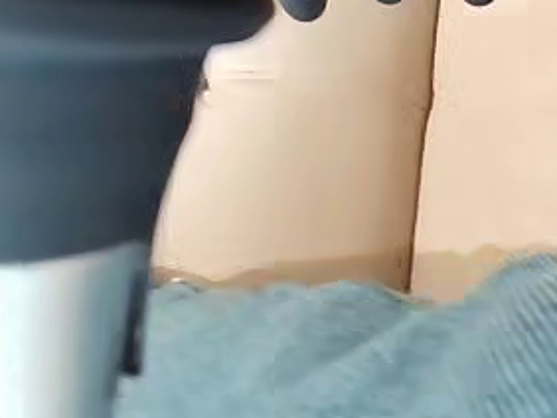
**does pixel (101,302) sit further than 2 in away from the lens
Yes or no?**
Yes.

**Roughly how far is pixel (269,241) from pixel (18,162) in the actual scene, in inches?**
Roughly 14.9 in.

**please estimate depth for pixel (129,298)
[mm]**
Roughly 86 mm.

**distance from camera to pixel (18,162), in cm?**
Roughly 6.8 cm.

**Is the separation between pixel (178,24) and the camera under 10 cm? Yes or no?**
Yes.

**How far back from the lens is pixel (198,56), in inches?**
Roughly 2.5 in.

